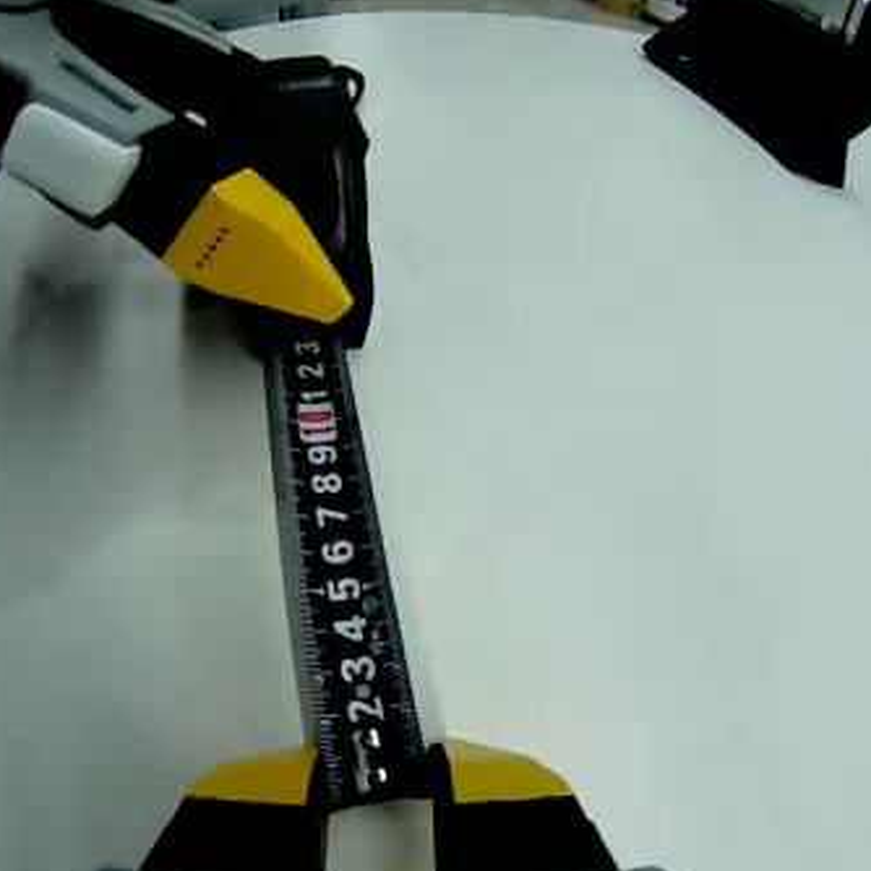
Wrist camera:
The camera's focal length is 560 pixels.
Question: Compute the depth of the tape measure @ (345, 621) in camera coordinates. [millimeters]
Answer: roughly 125 millimeters

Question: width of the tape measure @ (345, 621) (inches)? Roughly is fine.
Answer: roughly 1 inch

